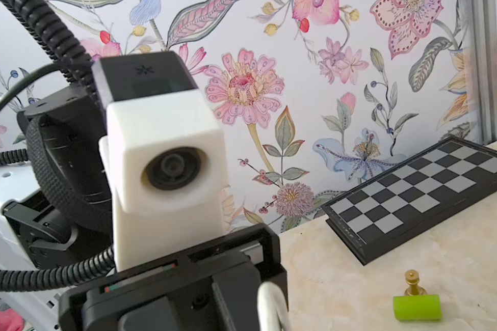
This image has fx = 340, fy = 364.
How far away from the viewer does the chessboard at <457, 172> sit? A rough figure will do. about 0.62 m
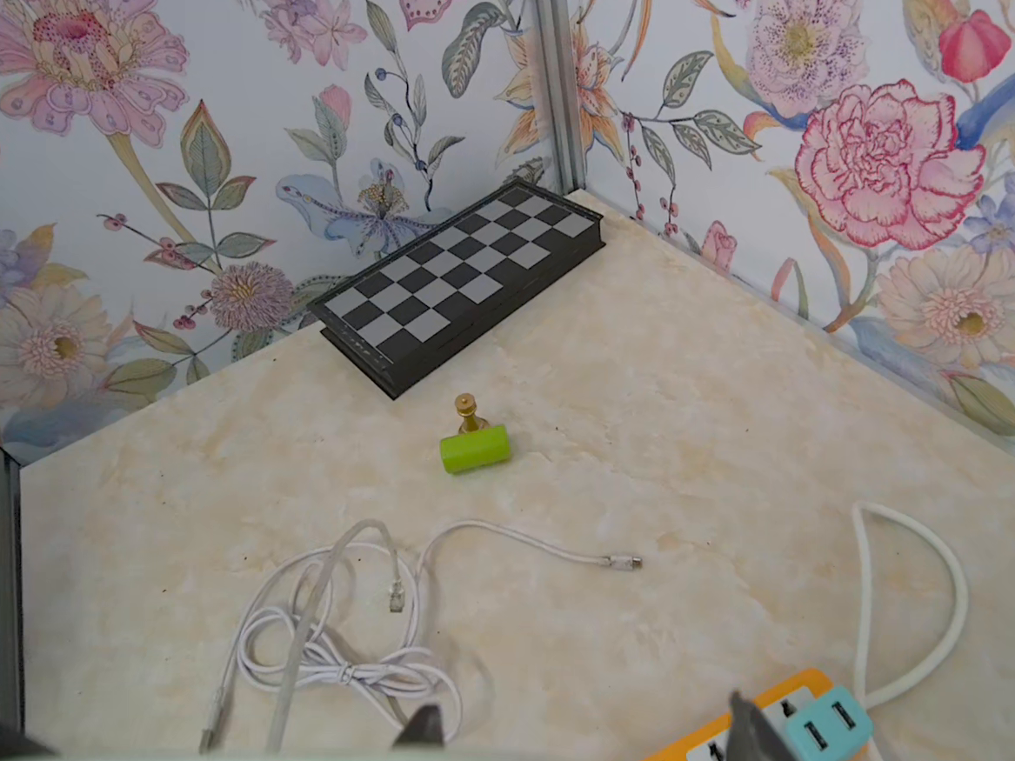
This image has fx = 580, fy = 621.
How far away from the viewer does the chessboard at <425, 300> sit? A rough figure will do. about 0.63 m
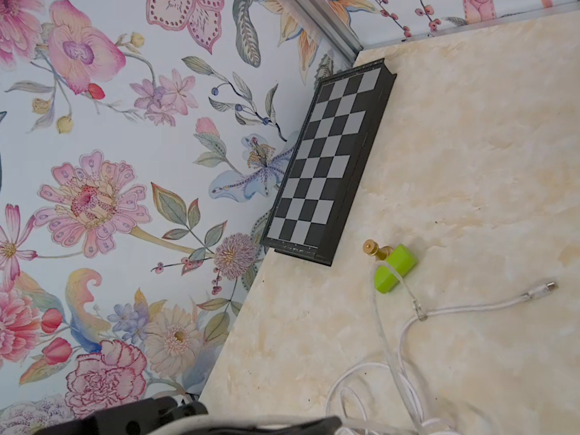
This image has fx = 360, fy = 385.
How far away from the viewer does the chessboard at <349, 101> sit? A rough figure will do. about 0.59 m
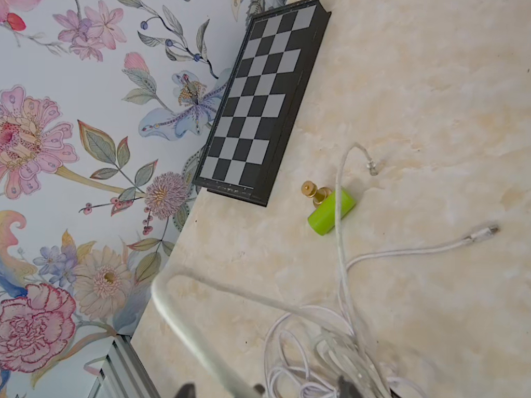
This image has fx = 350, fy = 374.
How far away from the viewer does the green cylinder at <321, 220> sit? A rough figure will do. about 0.43 m
